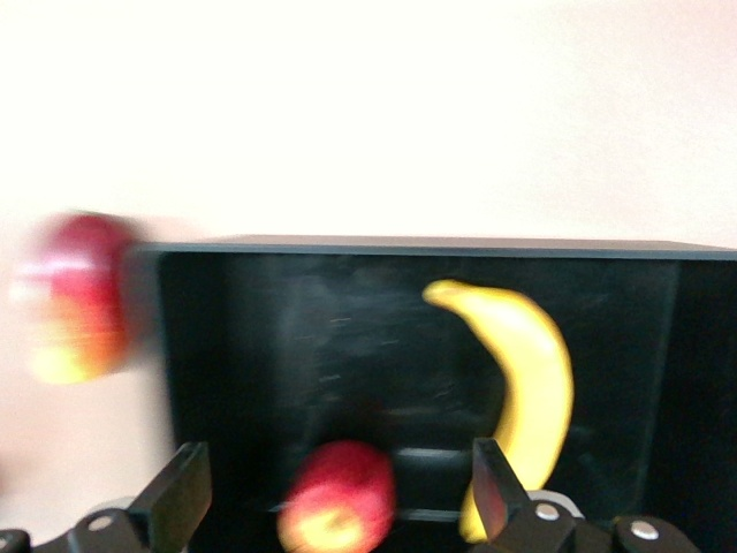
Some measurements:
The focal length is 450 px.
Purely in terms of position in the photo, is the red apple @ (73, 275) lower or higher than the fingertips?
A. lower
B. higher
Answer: B
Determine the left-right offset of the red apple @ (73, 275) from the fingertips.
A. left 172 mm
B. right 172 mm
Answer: A
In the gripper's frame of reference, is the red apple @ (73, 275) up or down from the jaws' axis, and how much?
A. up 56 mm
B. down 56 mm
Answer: A
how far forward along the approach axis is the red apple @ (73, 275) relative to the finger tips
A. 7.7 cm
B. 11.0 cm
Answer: B
